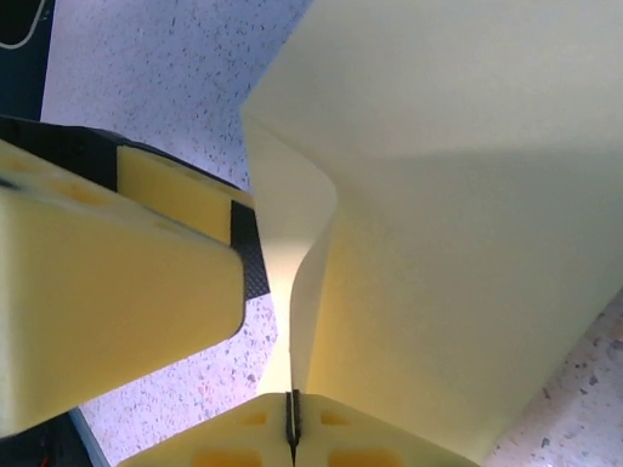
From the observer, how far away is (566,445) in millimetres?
108

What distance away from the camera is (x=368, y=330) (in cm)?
14.8

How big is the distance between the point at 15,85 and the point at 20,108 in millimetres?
29

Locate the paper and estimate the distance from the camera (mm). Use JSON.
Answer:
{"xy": [481, 189], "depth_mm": 126}

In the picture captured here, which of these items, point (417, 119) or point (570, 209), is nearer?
point (570, 209)

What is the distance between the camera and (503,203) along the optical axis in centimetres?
12.1

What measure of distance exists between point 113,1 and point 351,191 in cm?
35.0

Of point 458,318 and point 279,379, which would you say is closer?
point 458,318

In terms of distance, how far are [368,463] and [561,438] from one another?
0.203 feet

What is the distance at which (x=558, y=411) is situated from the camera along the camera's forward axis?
110 mm

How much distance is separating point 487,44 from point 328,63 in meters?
0.06

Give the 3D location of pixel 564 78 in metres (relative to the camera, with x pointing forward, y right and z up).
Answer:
(0.114, 0.059, 0.036)

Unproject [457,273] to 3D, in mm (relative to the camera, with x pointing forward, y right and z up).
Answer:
(129, 39, -11)

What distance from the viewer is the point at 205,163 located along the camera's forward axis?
0.25m

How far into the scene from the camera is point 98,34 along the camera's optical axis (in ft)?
1.38

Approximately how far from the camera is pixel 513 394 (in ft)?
0.38

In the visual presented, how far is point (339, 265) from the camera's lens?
15.8 centimetres

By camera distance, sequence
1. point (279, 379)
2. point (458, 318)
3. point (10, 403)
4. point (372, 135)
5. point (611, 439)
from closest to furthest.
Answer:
point (10, 403)
point (611, 439)
point (458, 318)
point (372, 135)
point (279, 379)
